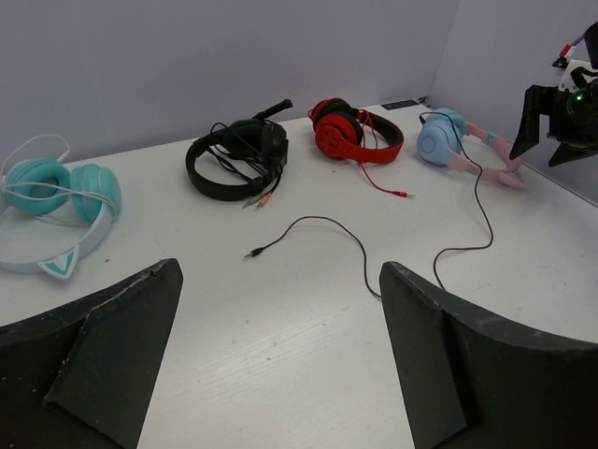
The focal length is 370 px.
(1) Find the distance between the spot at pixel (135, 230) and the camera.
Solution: Estimated at 55.2 cm.
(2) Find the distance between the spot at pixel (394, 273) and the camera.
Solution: Estimated at 13.0 cm.
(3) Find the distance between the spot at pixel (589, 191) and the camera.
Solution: Estimated at 71.7 cm.
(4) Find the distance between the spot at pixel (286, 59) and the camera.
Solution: Estimated at 74.6 cm.
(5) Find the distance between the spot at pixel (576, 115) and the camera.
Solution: Estimated at 55.0 cm.
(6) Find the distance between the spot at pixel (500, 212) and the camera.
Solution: Estimated at 63.4 cm.
